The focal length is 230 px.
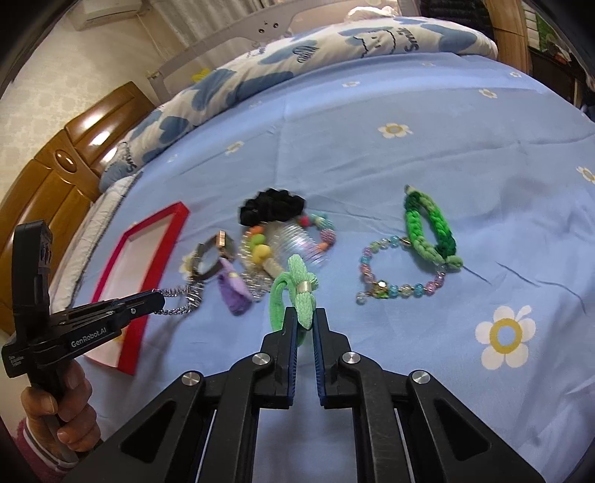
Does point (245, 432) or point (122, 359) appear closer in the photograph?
point (245, 432)

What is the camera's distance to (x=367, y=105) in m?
0.354

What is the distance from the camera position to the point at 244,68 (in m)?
0.636

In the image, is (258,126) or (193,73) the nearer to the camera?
(258,126)

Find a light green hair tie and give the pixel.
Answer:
(293,290)

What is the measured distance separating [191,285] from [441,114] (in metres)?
0.446

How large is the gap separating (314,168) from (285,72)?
24.45 inches

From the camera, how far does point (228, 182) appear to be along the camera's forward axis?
35.8cm

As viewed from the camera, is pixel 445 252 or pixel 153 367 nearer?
pixel 445 252

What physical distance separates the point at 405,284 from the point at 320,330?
89 mm

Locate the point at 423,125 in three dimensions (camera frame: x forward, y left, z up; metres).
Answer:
(0.267, -0.179, 0.193)

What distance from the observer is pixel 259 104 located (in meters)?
0.602

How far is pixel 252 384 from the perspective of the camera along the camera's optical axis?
65 millimetres

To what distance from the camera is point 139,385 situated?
0.180 m

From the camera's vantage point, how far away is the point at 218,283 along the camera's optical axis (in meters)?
0.219

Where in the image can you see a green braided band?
(431, 230)

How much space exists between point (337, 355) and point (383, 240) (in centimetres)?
12.8

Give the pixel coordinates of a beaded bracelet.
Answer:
(394,271)

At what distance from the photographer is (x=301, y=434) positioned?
116mm

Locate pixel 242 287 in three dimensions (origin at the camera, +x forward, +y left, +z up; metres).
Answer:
(0.189, 0.051, -0.028)
